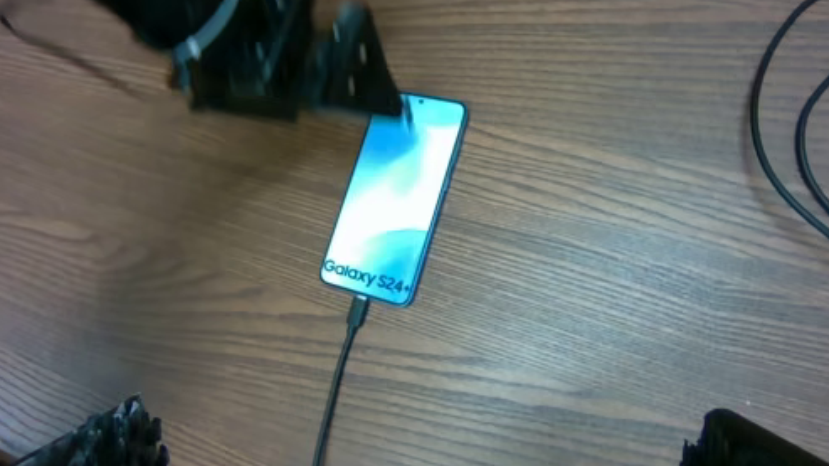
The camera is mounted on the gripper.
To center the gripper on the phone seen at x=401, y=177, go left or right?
Left
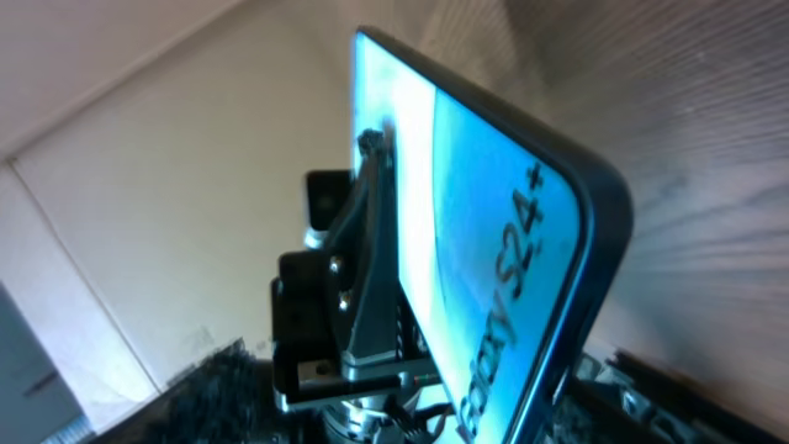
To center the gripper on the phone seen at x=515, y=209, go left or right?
Right
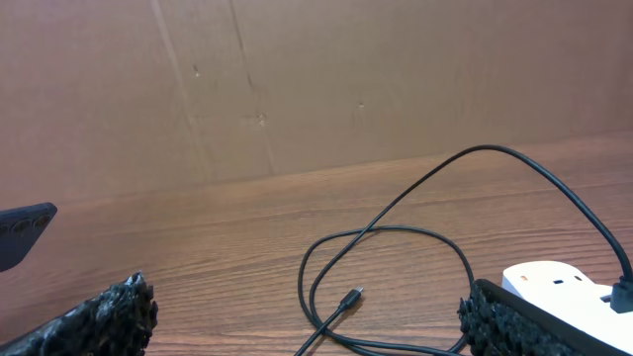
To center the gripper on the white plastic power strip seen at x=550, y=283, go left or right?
Right
